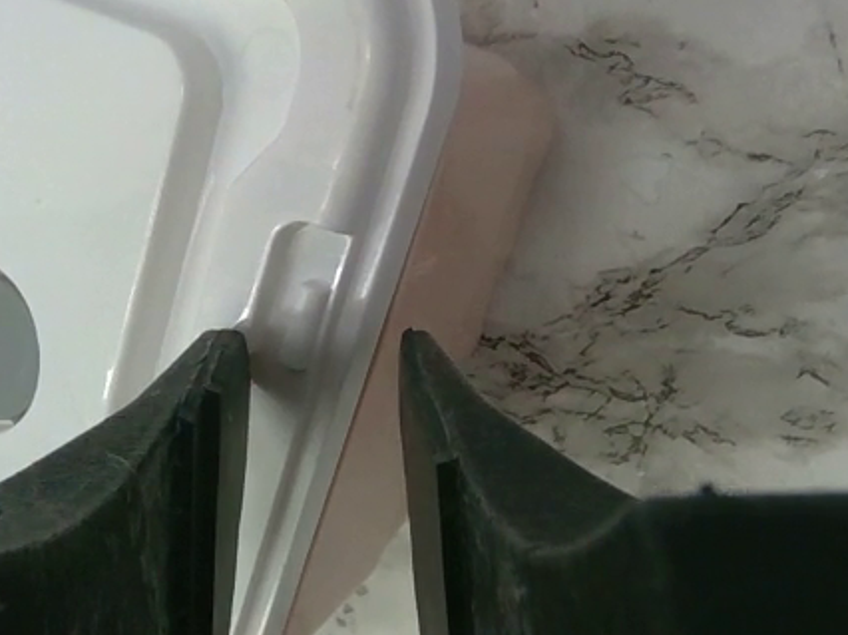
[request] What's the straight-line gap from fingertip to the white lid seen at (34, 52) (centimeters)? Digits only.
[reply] 8.1
